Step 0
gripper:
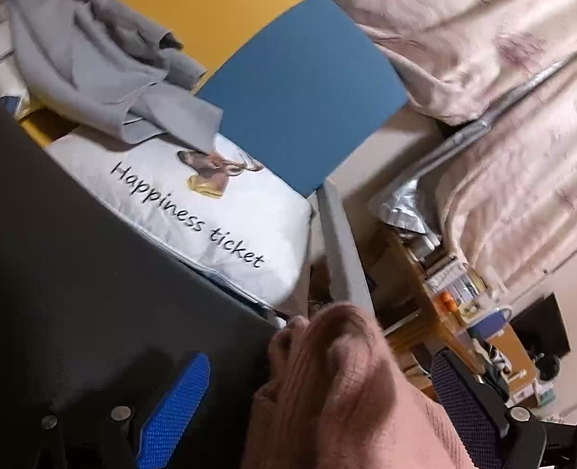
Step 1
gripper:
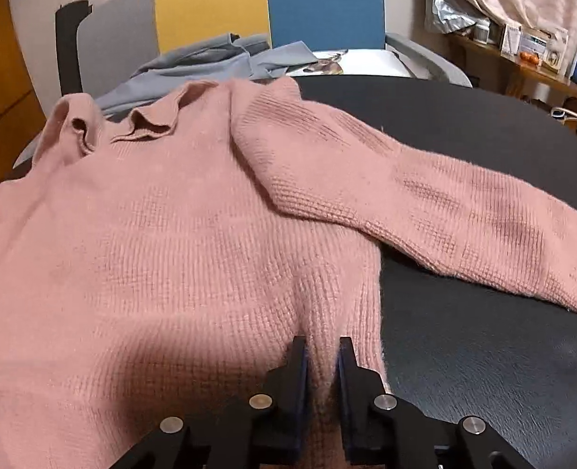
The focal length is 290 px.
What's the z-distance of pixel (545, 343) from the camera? Pixel (545, 343) sits about 4.5 inches away.
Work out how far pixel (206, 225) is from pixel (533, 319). My estimate is 8.3 inches.
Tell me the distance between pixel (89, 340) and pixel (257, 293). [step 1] About 3.7 inches, straight-line.
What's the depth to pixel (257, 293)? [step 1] 5.1 inches or so.
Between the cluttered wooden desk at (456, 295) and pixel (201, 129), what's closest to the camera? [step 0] Pixel (201, 129), I think.
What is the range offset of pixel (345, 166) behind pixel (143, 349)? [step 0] Looks like 33.8 inches.
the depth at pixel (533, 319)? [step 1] I'd estimate 5.0 inches.
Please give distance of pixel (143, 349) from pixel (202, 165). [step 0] They're about 14.3 inches apart.
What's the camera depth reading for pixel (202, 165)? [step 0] Around 17.6 inches.
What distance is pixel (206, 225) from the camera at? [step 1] About 6.5 inches.
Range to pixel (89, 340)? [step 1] Roughly 4.6 inches from the viewpoint.
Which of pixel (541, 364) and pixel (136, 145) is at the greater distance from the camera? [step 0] The more distant is pixel (541, 364).
